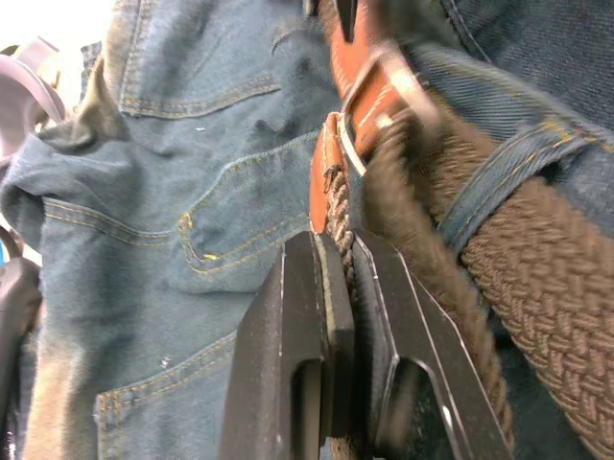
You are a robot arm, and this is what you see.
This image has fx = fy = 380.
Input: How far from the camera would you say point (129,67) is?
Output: 9.2 in.
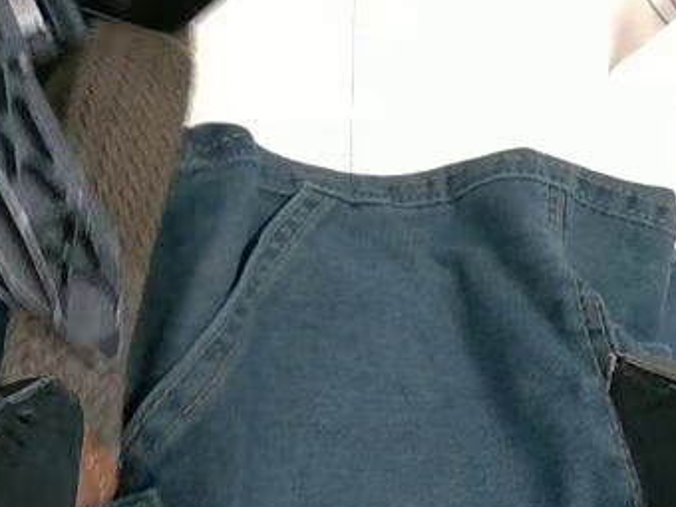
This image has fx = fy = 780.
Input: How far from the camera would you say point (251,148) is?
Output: 12.1 in.
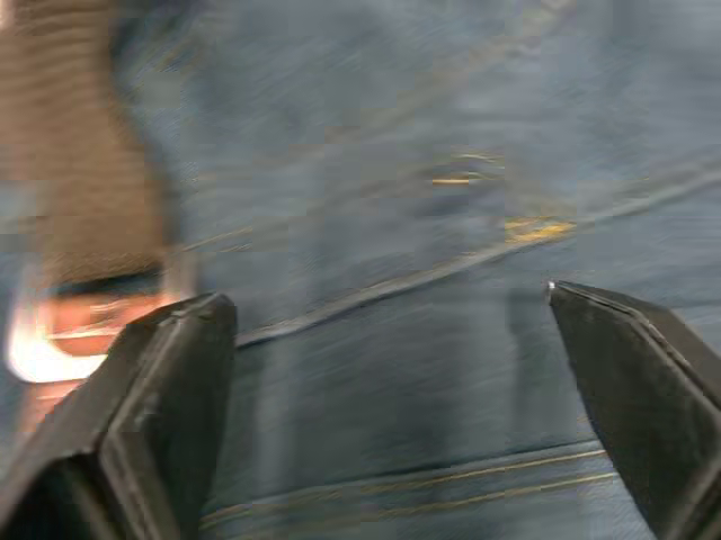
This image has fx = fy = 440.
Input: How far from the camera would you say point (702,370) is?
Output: 2.5 in.
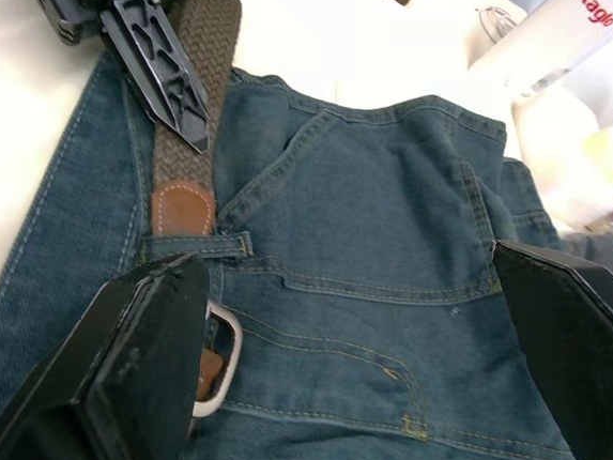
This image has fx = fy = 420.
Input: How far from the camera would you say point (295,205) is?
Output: 10.6 in.
